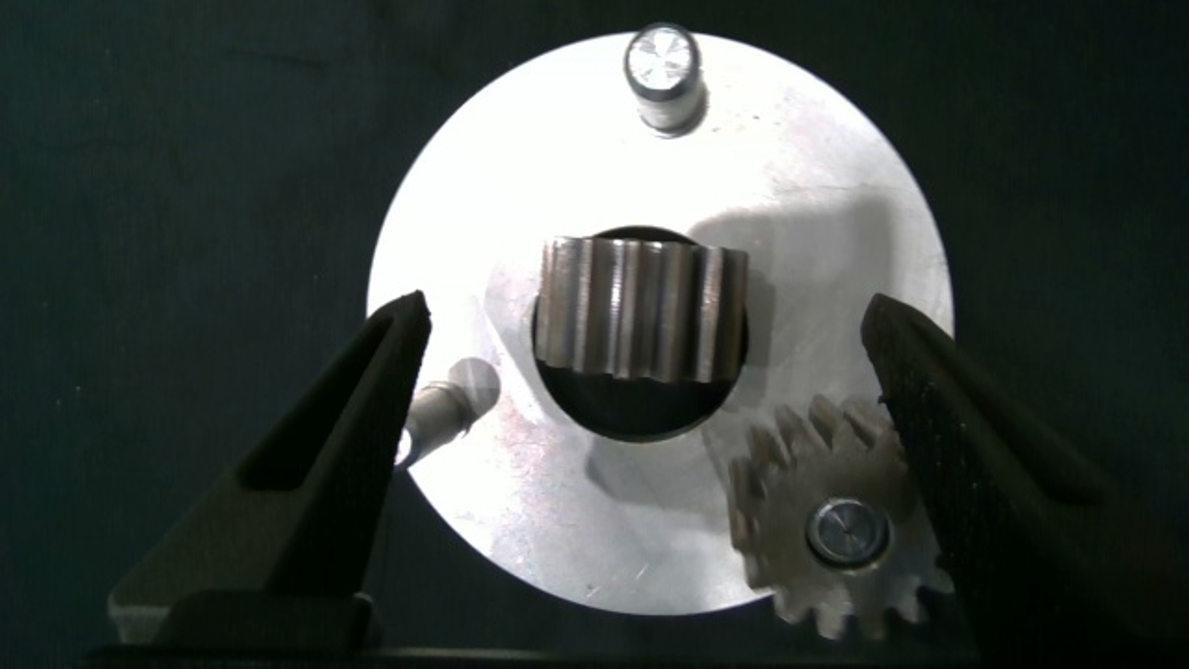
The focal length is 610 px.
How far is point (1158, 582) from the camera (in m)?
0.066
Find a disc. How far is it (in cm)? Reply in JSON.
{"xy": [587, 510], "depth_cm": 14.6}
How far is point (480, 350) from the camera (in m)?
0.146
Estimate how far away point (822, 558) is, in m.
0.110
